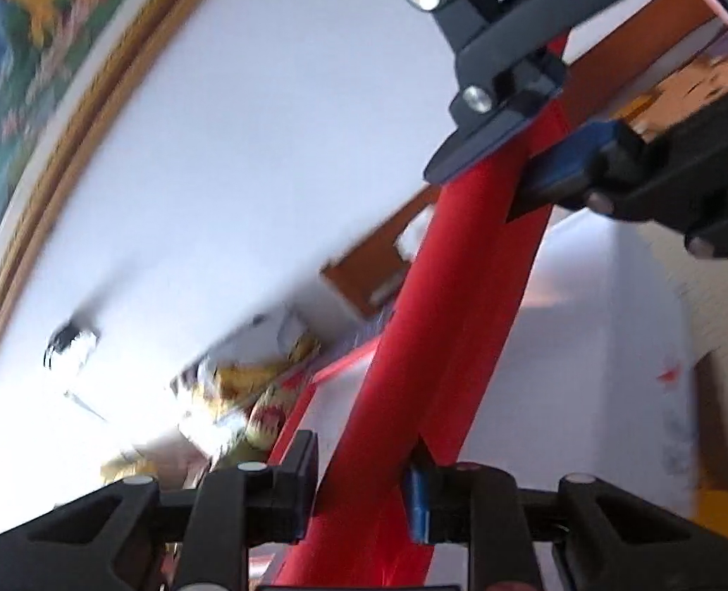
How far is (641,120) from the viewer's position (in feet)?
1.846

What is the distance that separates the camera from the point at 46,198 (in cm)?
89.0

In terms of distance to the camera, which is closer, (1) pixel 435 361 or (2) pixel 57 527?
(2) pixel 57 527

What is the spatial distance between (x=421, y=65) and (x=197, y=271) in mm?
537

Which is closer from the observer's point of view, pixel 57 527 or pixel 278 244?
pixel 57 527

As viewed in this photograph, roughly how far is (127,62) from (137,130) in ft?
0.420

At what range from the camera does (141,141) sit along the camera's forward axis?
2.766 feet

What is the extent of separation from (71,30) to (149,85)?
0.666 ft

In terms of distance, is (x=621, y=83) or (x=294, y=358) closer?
(x=621, y=83)

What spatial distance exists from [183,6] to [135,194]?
35.5cm

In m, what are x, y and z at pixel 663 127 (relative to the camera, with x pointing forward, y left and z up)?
(0.509, -0.341, 0.196)

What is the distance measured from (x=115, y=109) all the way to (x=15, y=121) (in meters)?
0.262

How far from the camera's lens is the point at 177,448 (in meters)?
1.129

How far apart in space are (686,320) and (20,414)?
5.122ft

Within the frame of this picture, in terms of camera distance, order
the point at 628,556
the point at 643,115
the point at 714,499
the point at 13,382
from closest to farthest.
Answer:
the point at 628,556
the point at 714,499
the point at 643,115
the point at 13,382

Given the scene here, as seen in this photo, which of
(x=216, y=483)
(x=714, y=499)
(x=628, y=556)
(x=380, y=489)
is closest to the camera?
(x=628, y=556)

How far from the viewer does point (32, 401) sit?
47.55 inches

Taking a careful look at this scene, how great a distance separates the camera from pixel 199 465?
1064 millimetres

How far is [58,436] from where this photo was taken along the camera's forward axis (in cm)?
124.9

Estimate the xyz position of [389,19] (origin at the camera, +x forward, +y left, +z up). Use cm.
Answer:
(70.3, -3.8, 41.0)

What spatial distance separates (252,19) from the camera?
2.384 feet

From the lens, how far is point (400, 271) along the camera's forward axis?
829mm

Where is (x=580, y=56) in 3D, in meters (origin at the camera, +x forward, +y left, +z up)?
(0.669, -0.317, 0.355)
